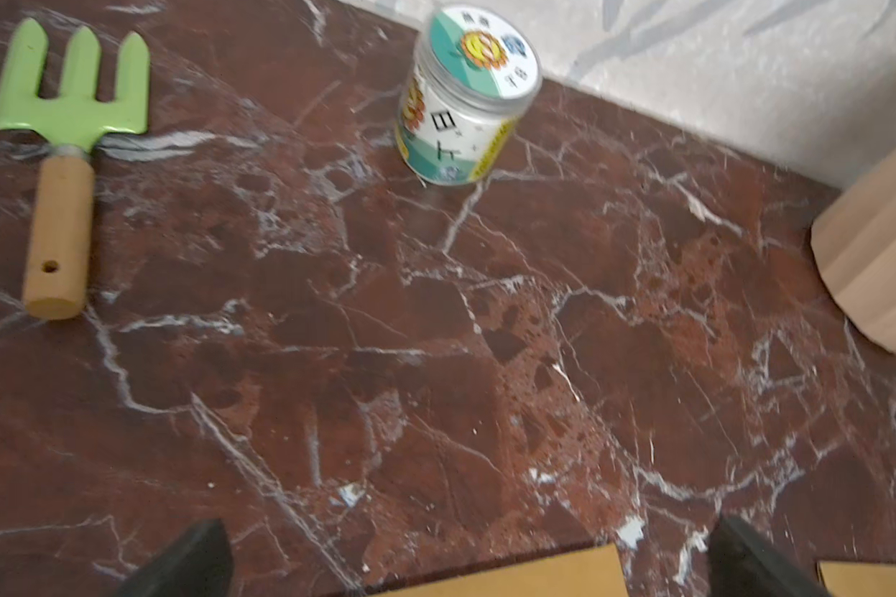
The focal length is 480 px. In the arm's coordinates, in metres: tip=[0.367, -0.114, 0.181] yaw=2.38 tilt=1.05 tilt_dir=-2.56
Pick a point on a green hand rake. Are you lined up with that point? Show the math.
Green hand rake: pixel (76, 79)
Going straight down, the gripper lands at: (331, 564)
Offset right in the image ≈ -0.182 m
Offset up in the image ≈ 0.234 m
Image right, in the arm's axes = (cos(yaw), sin(yaw)) = (cos(2.38), sin(2.38)) = (-0.724, 0.690)
Image up, in the arm's axes = (-sin(yaw), cos(yaw)) = (-0.690, -0.724)
Move = offset right · image right + offset up · image up = -0.182 · (-0.724, 0.690) + 0.234 · (-0.690, -0.724) = (-0.030, -0.295) m
Goal = tip + move = (0.367, -0.114) + (-0.030, -0.295) = (0.337, -0.409) m
Distance to move = √((-0.030)² + (-0.295)²) = 0.297 m
Lined up (within 0.02 m)? 0.297 ≥ 0.02, so no
